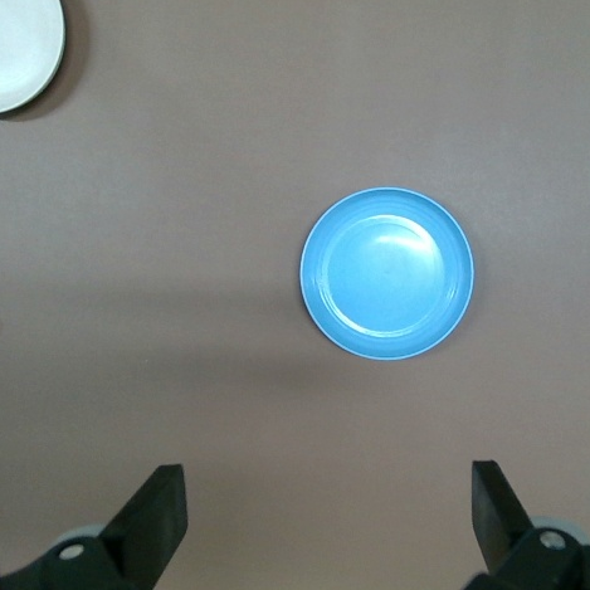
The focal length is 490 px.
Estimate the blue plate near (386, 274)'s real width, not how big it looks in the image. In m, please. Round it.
0.20 m
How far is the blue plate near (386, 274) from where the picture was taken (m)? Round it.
0.57 m
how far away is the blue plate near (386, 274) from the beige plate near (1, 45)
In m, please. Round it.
0.52 m
